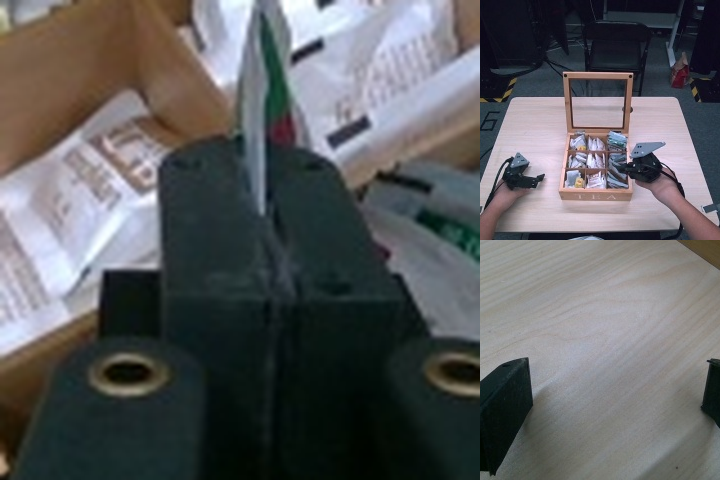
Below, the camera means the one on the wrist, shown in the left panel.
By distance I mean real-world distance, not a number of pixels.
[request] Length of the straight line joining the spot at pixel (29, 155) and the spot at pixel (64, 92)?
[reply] 0.8 inches
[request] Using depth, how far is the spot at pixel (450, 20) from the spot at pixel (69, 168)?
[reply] 3.8 inches
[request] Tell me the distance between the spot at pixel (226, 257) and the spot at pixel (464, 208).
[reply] 3.9 inches
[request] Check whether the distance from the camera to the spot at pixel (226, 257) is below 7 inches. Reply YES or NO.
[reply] YES
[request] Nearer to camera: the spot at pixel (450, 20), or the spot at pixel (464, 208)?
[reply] The spot at pixel (464, 208)
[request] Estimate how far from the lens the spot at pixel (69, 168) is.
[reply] 9.0 inches
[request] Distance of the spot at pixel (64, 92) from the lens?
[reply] 9.1 inches
